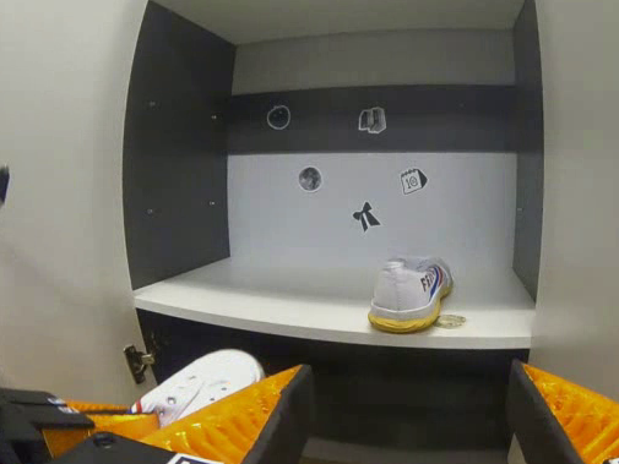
What is the depth value of the point at (240, 83) (mm)?
652 mm.

What is the depth value of the point at (197, 240) (mm)?
615 mm.

From where this photo was taken, how far away is the point at (238, 49) (mm)?
643 mm.

How far off is the point at (240, 83) from the point at (422, 124) (mm)?
333 mm.

Tell me: the point at (422, 124) or the point at (124, 329), which is nearer the camera?
The point at (124, 329).

Along the viewing direction, how far away is the point at (509, 284) (mm)?
471 mm.

